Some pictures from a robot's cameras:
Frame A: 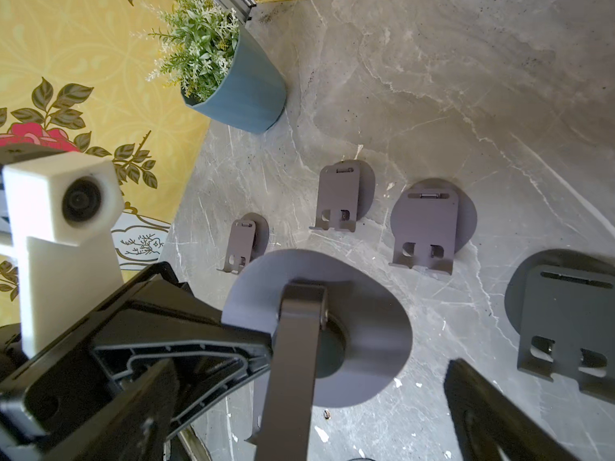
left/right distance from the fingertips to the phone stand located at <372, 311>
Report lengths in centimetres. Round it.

right by 3

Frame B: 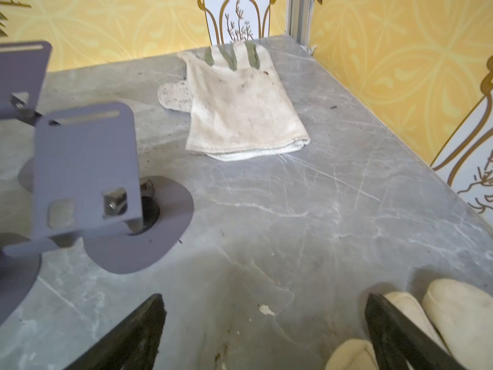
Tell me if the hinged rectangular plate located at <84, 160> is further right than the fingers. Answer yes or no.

No

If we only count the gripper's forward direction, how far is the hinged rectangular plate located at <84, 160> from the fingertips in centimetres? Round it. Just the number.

6

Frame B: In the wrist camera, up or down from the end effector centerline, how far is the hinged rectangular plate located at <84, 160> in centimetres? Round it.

up by 4

